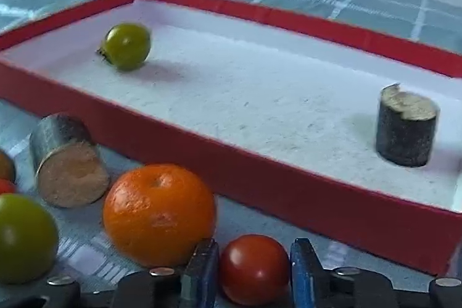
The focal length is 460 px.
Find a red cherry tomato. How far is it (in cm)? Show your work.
Location: (253, 270)
Edge pixels: (254, 234), (254, 305)
Size in the image = 305 - 234 = 71 px
True size ~ 2.2 cm
Depth = focal length * true size / size in the image = 460 * 2.2 / 71 = 14.3 cm
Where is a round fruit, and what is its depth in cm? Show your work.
Location: (160, 208)
Edge pixels: (121, 252), (195, 175)
Size in the image = sqrt((195 - 121)**2 + (252 - 175)**2) = 107 px
True size ~ 4.2 cm
Depth = focal length * true size / size in the image = 460 * 4.2 / 107 = 18.1 cm
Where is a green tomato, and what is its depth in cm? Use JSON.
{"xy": [126, 44], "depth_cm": 31.3}
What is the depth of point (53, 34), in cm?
34.3
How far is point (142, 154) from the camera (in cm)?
22.9
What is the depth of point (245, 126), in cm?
27.7
